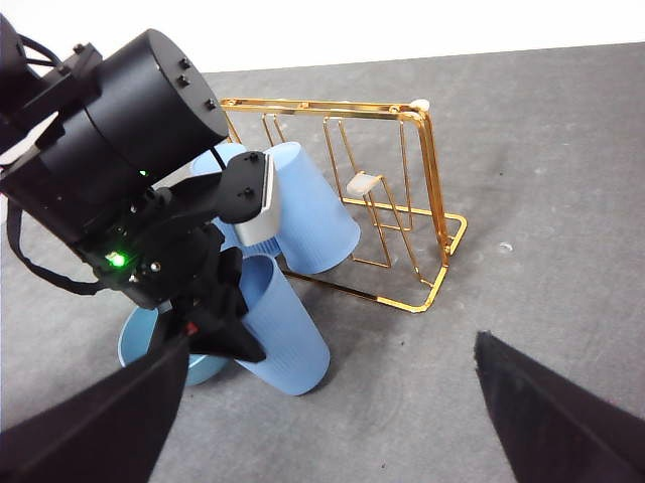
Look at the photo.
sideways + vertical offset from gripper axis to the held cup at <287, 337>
3.3 cm to the left / 12.1 cm down

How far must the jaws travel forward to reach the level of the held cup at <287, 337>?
18.9 cm

